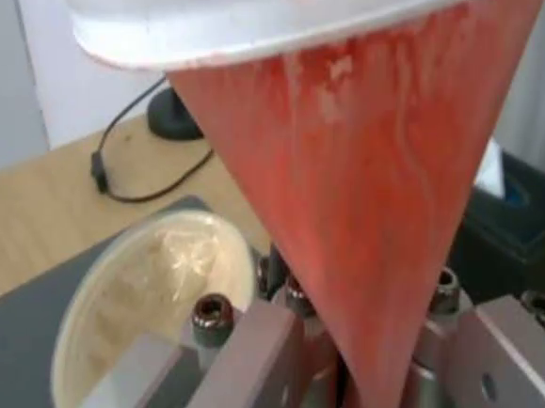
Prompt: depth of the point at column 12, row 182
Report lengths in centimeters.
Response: 68.0 cm.

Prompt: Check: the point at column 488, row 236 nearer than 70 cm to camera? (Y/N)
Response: Y.

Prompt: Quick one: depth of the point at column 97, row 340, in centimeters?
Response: 39.4 cm.

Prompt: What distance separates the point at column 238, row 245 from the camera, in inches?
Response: 17.7 in.

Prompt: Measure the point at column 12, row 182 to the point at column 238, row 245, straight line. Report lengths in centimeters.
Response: 41.7 cm.

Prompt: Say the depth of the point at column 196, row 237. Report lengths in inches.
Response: 18.6 in.

